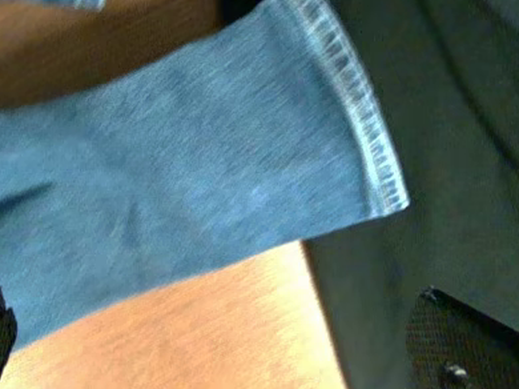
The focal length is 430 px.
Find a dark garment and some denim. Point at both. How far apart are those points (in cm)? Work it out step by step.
Dark garment: at (483, 1), depth ≈ 22.3 cm
Denim: at (93, 195), depth ≈ 25.1 cm
Offset across the image ≈ 23.4 cm
Depth offset = 25.1 − 22.3 = 2.8 cm
Straight-line distance = √(offset across the image² + depth offset²) = √(23.4² + 2.8²) = 23.6 cm
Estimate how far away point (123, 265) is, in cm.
26.4
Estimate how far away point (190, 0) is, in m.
0.252
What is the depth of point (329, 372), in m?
0.297
